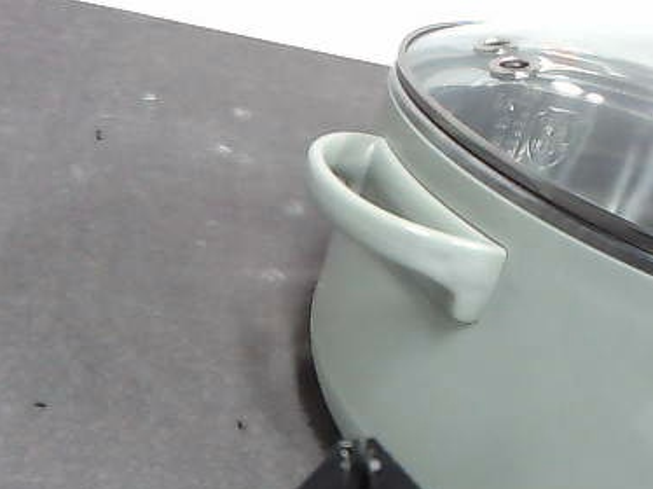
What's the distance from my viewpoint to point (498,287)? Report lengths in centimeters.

It's roughly 21.2 centimeters from the lens.

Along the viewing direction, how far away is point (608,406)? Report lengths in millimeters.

About 201 millimeters.

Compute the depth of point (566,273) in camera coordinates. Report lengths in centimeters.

19.8 centimeters, roughly.

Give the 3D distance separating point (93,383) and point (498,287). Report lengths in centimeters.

Around 17.2 centimeters.

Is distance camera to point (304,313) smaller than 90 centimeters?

yes

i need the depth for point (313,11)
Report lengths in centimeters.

About 77.9 centimeters.

